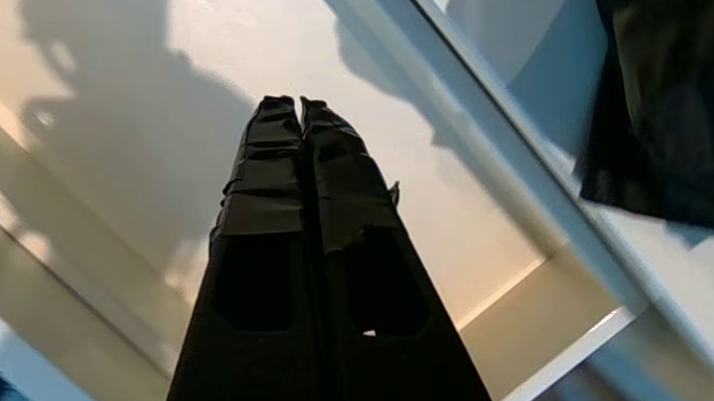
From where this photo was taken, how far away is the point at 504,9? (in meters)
0.244
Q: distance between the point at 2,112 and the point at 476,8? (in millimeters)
227
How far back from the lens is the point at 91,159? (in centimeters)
32.7
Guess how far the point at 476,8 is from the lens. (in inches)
9.5
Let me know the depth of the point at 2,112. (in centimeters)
30.8
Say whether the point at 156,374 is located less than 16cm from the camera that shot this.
no
